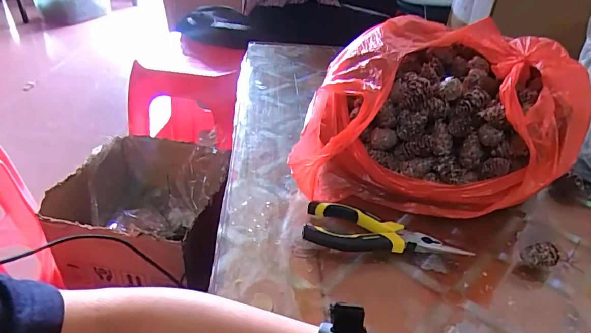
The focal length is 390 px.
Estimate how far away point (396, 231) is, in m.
0.372
